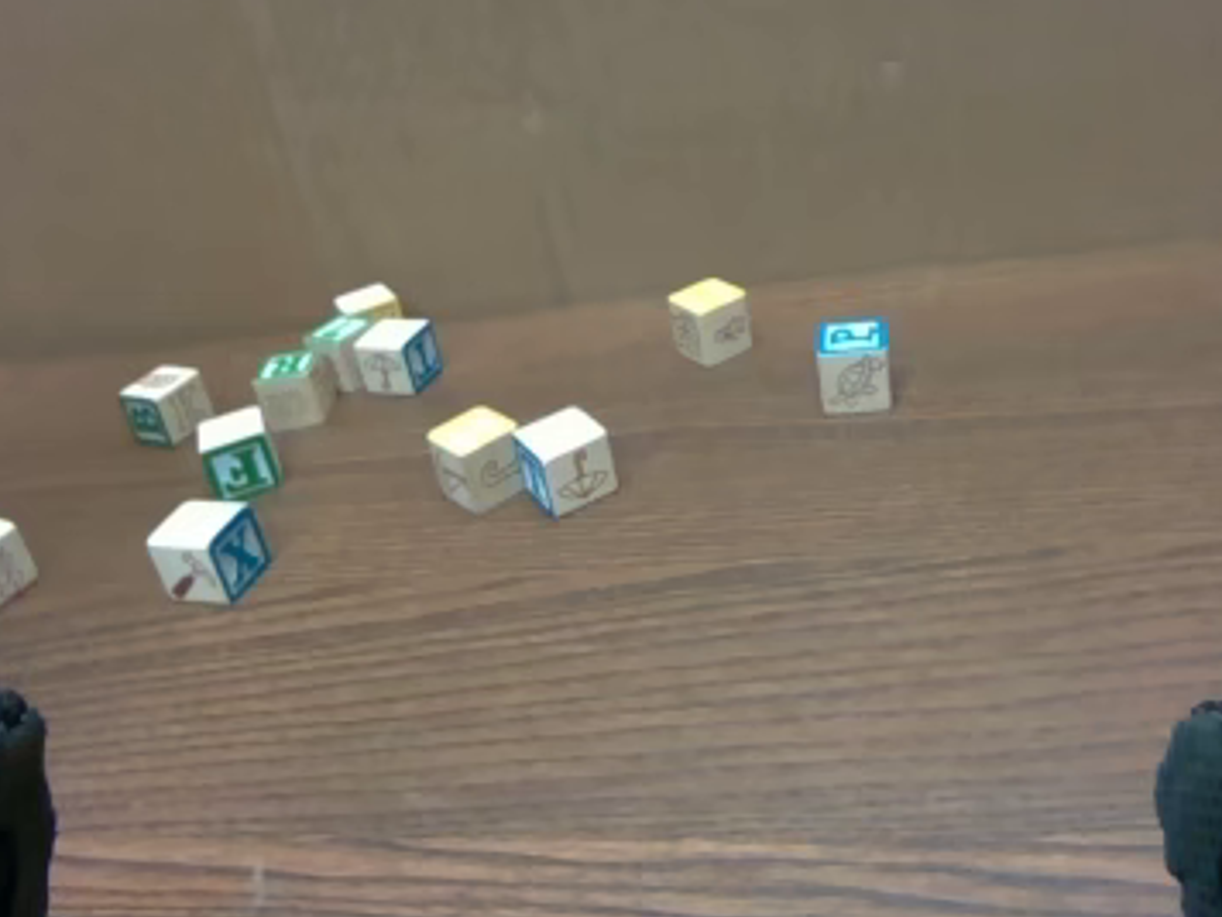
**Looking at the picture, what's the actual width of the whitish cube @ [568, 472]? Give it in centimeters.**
3.7

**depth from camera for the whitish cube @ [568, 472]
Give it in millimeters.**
452

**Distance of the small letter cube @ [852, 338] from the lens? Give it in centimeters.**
48.3

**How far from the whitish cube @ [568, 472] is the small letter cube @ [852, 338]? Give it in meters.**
0.137

